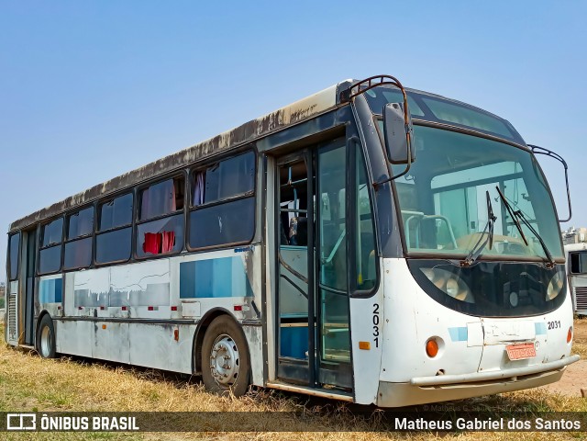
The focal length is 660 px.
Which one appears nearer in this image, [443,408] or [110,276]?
[443,408]

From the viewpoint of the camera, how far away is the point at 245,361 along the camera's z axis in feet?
22.9

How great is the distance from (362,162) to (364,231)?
602 millimetres

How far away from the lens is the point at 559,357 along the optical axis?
20.1ft

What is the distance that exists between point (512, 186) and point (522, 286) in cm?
104

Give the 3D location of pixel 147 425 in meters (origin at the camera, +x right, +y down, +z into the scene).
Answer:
(-1.36, 1.91, 6.18)

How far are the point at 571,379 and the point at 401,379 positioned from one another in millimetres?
4828

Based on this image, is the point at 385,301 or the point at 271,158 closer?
the point at 385,301

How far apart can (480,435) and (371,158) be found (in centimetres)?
248

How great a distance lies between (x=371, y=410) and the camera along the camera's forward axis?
6.69m

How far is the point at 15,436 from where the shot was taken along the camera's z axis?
5.55 metres

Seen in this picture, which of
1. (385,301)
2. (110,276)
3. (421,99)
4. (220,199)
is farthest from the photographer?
(110,276)

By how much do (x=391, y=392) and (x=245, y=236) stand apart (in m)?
2.63

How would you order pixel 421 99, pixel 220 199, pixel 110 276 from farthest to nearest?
pixel 110 276 → pixel 220 199 → pixel 421 99

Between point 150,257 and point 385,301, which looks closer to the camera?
point 385,301

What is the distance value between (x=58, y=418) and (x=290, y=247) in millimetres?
2798

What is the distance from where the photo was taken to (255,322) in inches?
269

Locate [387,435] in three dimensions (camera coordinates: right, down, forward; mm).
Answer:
(792, 1805, 5586)

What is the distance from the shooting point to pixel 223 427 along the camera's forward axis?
594 centimetres

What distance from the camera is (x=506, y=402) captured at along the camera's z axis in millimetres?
7027

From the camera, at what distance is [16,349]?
15.7 meters

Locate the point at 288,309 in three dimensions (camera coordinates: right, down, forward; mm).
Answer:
(-52, 910, 6816)

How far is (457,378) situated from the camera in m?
5.21
